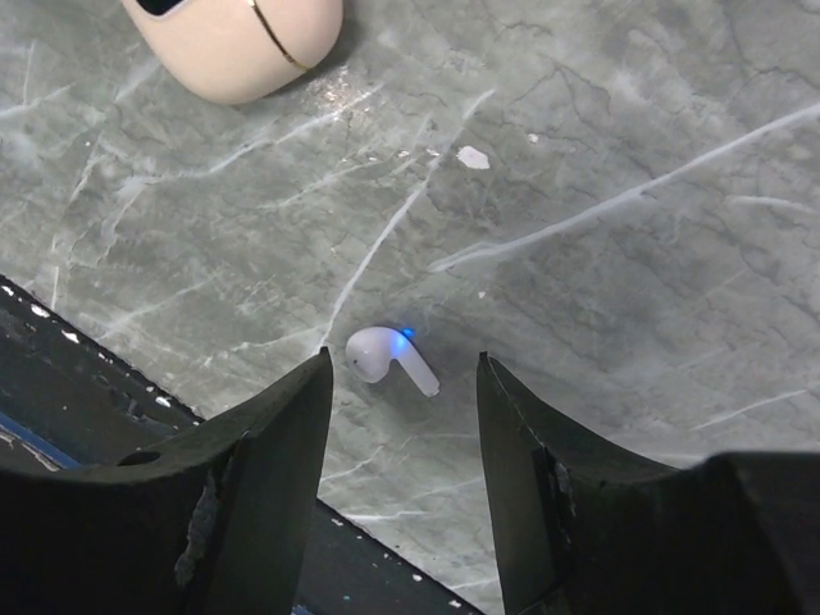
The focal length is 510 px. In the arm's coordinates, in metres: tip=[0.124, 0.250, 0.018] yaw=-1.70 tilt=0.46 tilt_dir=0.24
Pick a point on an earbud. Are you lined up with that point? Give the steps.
Earbud: at (374, 346)
Where the gripper would land: (405, 357)
Error right in the image ≈ -0.010 m
Error up in the image ≈ 0.003 m
Image right, in the arm's axes = (cos(yaw), sin(yaw)) = (cos(-1.70), sin(-1.70)) = (-0.129, -0.992)
Image up, in the arm's axes = (-sin(yaw), cos(yaw)) = (0.992, -0.129)
Move = error right * image right + error up * image up = -0.010 * (-0.129, -0.992) + 0.003 * (0.992, -0.129) = (0.004, 0.010) m
Goal = tip + move = (0.124, 0.250) + (0.004, 0.010) = (0.128, 0.260) m
Distance to move = sqrt(0.004^2 + 0.010^2) = 0.011 m
Lined up (within 0.02 m)? 0.011 < 0.02, so yes
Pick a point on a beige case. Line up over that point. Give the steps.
Beige case: at (232, 50)
Where the gripper would land: (405, 357)
Error right in the image ≈ -0.031 m
Error up in the image ≈ 0.084 m
Image right, in the arm's axes = (cos(yaw), sin(yaw)) = (cos(-1.70), sin(-1.70)) = (-0.129, -0.992)
Image up, in the arm's axes = (-sin(yaw), cos(yaw)) = (0.992, -0.129)
Move = error right * image right + error up * image up = -0.031 * (-0.129, -0.992) + 0.084 * (0.992, -0.129) = (0.087, 0.020) m
Goal = tip + move = (0.124, 0.250) + (0.087, 0.020) = (0.211, 0.270) m
Distance to move = sqrt(0.087^2 + 0.020^2) = 0.089 m
Lined up before moving (within 0.02 m)? 0.089 >= 0.02, so no
